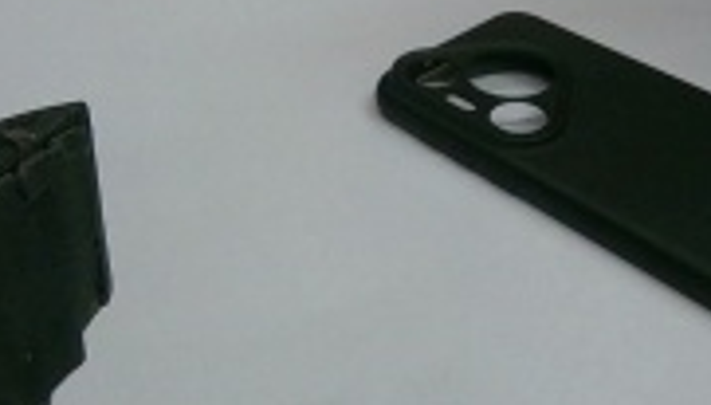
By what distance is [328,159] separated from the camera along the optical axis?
0.863 ft

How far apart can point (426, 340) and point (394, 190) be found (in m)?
0.06

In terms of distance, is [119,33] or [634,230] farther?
[119,33]

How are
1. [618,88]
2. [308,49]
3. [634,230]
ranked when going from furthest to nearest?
1. [308,49]
2. [618,88]
3. [634,230]

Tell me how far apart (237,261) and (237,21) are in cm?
13.2

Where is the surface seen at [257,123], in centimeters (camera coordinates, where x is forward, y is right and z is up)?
(27.8, -3.1, 2.6)

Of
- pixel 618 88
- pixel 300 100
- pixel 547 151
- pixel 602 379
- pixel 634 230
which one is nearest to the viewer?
pixel 602 379

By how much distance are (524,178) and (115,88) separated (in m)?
0.14

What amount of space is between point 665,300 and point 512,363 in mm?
45

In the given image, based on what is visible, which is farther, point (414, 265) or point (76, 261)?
point (414, 265)

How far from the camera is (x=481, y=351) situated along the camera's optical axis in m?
0.20

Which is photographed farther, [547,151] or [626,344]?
[547,151]

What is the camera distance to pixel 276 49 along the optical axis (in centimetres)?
31.3

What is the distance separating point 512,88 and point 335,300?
99 millimetres

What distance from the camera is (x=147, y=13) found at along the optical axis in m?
0.34

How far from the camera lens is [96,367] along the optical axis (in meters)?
0.21

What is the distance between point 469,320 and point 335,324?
3.3cm

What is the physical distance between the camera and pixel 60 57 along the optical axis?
1.035 ft

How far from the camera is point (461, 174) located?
253 mm

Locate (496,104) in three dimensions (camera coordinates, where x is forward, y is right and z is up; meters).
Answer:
(0.261, 0.044, 0.031)

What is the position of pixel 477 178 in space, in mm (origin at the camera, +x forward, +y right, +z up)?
(252, 36, 7)

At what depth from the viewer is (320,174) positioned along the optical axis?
0.842 feet

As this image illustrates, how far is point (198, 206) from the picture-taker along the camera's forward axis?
0.25m
